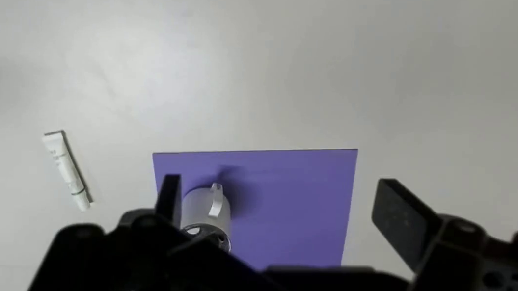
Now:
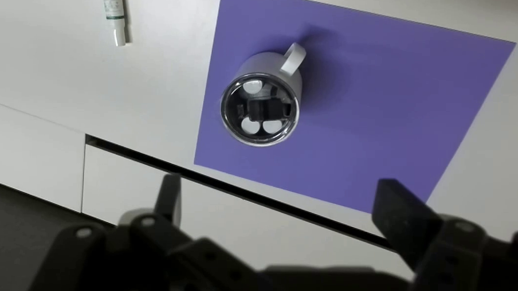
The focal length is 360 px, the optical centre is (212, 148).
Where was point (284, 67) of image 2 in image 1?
[211, 213]
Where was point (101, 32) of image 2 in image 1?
[70, 204]
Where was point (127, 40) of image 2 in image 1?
[91, 201]
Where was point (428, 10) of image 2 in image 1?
[296, 141]
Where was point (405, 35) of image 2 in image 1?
[288, 158]
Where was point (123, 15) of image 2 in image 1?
[84, 188]
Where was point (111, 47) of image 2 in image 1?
[79, 212]
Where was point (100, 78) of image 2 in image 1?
hidden
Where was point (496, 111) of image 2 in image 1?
[364, 189]
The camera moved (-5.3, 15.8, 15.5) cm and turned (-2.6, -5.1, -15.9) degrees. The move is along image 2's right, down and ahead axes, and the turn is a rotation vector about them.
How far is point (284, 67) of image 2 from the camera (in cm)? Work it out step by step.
In image 1: (211, 213)
Lens distortion: small
Corrected for the turn = (211, 213) rotated by (2.6, 5.1, 15.9) degrees = (227, 198)
Disparity in y = 198 - 67 = 131 px
Pixels from centre = 198 - 148 = 50 px
Depth = (focal length * move down - pixels from centre * move ahead) / disparity = (360 * 15.8 - 50 * 15.5) / 131 = (5688 - 775) / 131 = 4913 / 131 = 37.5 cm
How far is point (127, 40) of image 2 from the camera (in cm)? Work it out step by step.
In image 1: (91, 201)
Lens distortion: small
Corrected for the turn = (91, 201) rotated by (2.6, 5.1, 15.9) degrees = (118, 154)
Disparity in y = 154 - 40 = 114 px
Pixels from centre = 154 - 148 = 6 px
Depth = (focal length * move down - pixels from centre * move ahead) / disparity = (360 * 15.8 - 6 * 15.5) / 114 = (5688 - 93) / 114 = 5595 / 114 = 49.1 cm
